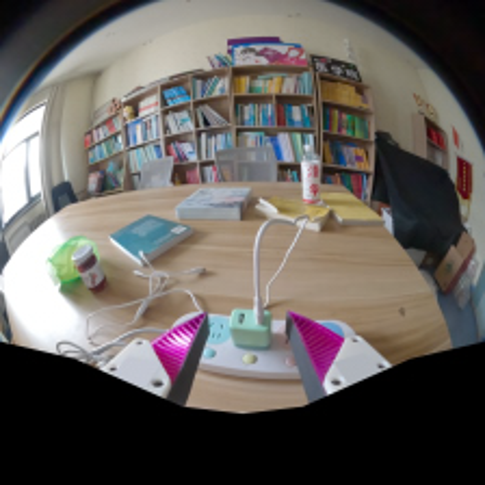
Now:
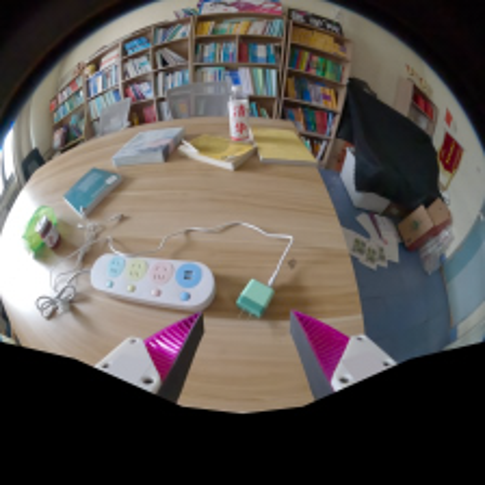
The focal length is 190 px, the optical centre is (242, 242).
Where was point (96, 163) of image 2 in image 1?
[150, 211]
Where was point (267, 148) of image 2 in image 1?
[340, 210]
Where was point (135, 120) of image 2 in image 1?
[177, 182]
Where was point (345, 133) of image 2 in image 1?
[379, 193]
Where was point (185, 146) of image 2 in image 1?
[261, 205]
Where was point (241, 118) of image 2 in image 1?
[314, 178]
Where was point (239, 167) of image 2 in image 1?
[323, 229]
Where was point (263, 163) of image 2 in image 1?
[342, 224]
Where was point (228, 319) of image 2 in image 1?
hidden
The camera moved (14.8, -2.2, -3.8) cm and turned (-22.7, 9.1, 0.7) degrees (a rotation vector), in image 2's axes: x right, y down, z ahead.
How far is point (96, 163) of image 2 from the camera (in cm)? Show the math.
Match in image 1: (150, 211)
Lens distortion: too large to triangulate
Depth ≈ 55.3 cm
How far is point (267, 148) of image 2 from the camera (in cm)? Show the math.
Match in image 1: (340, 210)
Lens distortion: too large to triangulate
Depth ≈ 54.3 cm
